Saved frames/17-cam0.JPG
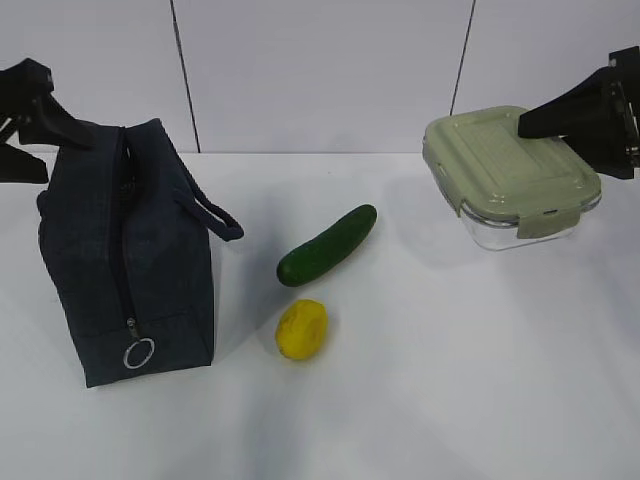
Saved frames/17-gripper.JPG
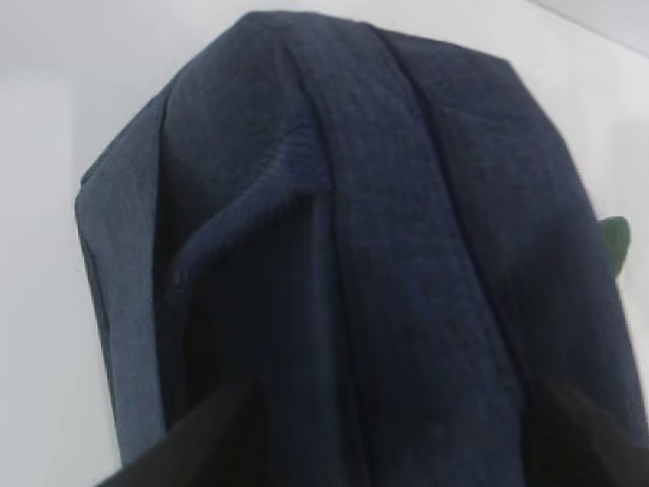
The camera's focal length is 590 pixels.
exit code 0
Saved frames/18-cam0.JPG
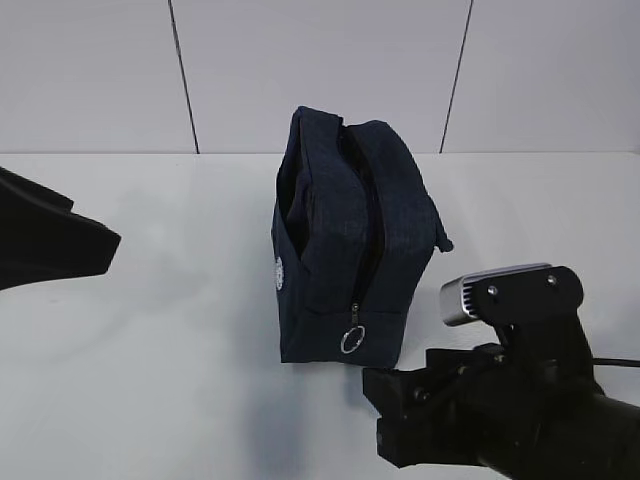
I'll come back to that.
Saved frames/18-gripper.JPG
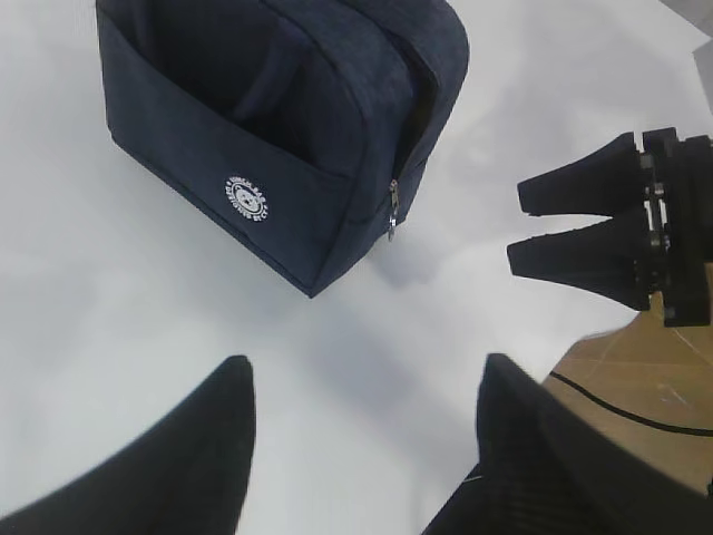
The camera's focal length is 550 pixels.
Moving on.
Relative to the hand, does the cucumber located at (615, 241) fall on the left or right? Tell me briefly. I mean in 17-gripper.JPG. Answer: I'd say right.
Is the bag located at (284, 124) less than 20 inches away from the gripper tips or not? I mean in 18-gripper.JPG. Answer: Yep
